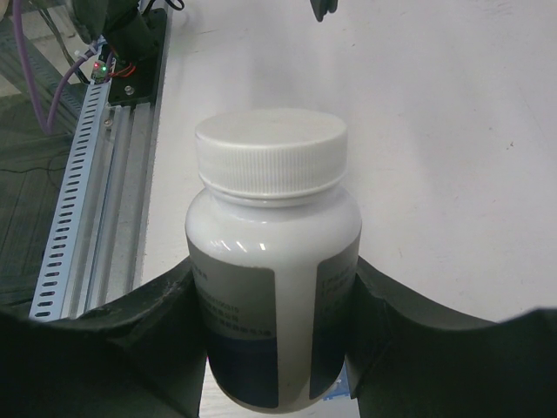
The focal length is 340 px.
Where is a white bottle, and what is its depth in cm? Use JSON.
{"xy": [273, 225], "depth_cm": 8.5}
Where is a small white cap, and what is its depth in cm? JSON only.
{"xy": [270, 152], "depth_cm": 7.6}
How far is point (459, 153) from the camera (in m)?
0.36
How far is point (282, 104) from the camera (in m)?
0.43
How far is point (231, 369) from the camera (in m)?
0.11
